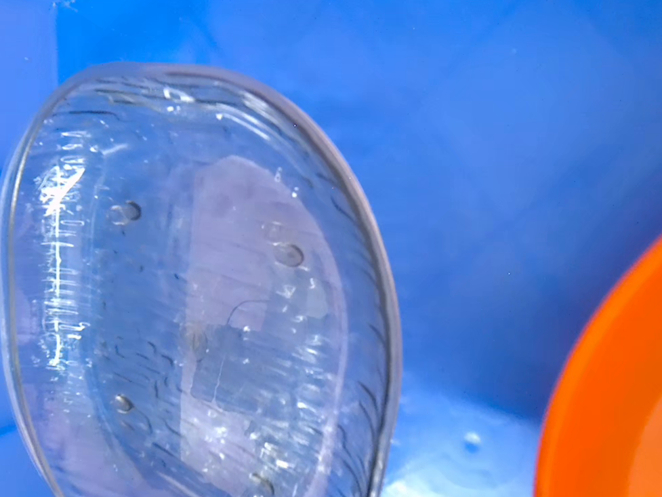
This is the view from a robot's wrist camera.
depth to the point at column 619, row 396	87mm
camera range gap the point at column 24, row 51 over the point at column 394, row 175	44mm
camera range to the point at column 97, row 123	124mm
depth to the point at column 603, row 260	99mm
